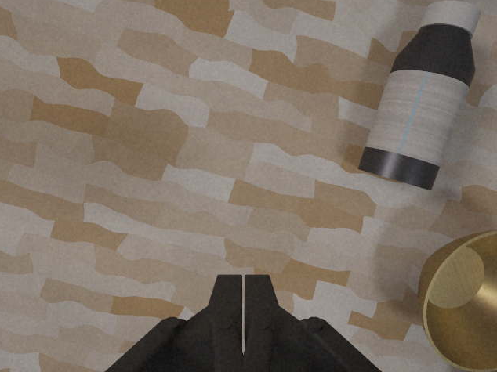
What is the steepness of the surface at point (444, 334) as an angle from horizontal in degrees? 58
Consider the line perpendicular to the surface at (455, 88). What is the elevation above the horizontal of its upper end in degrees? 80
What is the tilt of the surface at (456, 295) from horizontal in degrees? 0
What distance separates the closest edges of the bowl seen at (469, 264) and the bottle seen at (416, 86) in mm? 37
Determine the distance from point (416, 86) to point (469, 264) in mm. 146
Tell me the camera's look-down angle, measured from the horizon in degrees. 78
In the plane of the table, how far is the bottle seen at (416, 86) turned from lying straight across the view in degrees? 74
